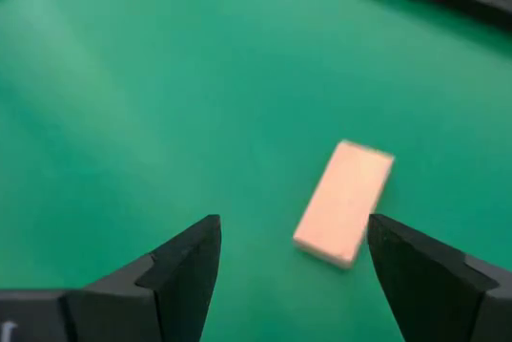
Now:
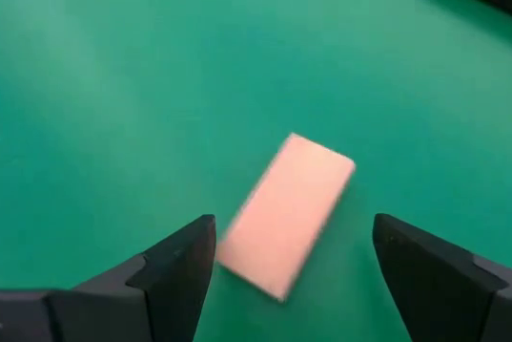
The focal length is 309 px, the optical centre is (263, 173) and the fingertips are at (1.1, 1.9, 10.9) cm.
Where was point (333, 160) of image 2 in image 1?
[373, 161]
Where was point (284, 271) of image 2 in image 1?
[347, 244]
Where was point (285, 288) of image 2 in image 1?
[353, 254]
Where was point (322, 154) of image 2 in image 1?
[367, 156]
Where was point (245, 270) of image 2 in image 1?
[316, 245]
